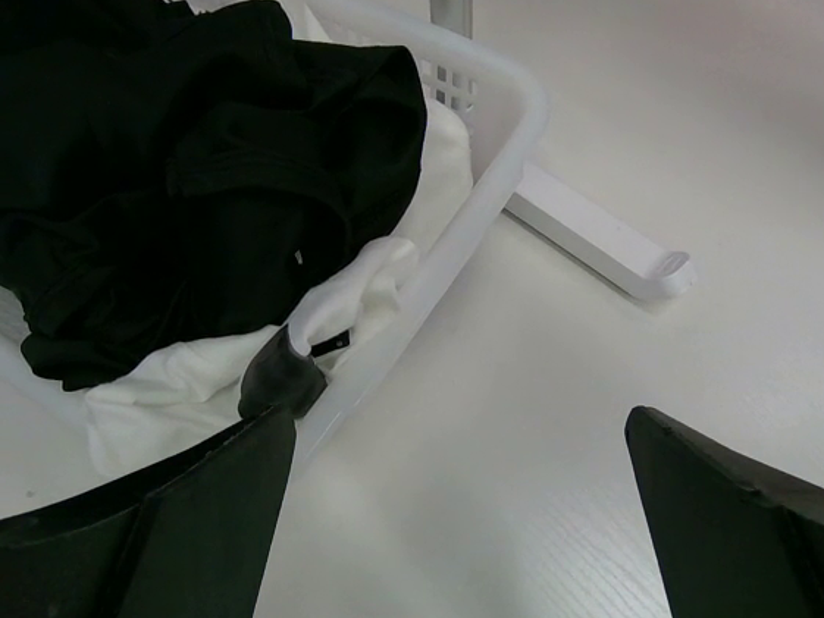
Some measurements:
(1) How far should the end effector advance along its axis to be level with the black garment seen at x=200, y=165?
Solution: 10.1 cm
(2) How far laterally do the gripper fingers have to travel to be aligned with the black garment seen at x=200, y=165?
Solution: 9.7 cm left
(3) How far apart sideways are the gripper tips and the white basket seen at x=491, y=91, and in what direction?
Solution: 1.1 cm right
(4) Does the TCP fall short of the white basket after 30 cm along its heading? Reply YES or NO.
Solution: NO
